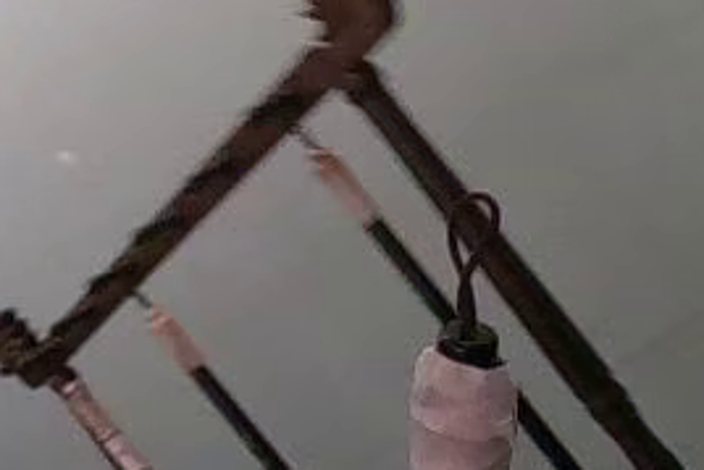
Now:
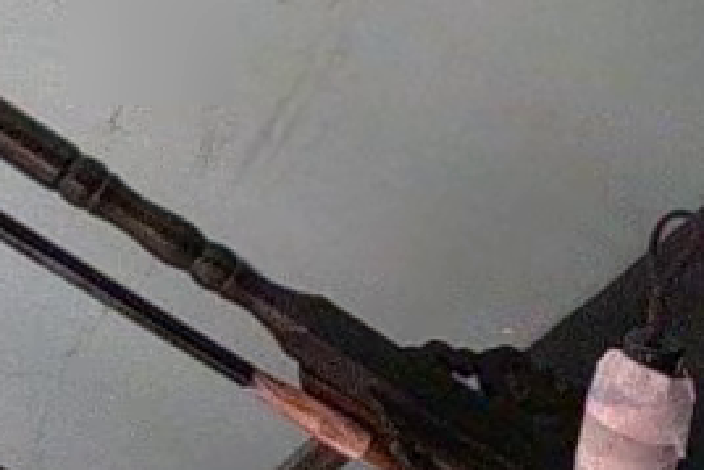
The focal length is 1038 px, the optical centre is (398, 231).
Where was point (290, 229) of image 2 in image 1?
hidden
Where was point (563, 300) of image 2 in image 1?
out of view
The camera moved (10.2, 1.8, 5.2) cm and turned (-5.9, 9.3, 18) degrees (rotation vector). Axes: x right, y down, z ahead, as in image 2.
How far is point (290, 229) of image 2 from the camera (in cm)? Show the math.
In image 1: hidden, so can't triangulate
Estimated depth ≈ 49.0 cm
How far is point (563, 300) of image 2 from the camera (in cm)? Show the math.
In image 1: out of view, so can't triangulate
Estimated depth ≈ 48.2 cm
